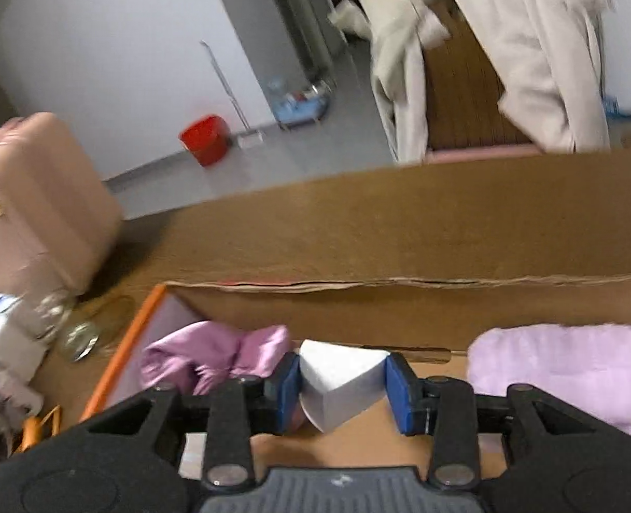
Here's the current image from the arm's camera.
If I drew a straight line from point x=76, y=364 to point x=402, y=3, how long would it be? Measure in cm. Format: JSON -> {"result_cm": 84.9}
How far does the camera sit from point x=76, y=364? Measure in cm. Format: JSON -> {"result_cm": 36.2}
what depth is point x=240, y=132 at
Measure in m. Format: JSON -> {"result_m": 2.719}
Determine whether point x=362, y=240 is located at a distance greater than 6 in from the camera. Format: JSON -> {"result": true}
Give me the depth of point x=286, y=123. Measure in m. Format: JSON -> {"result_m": 2.565}
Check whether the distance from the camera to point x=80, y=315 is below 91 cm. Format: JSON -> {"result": true}
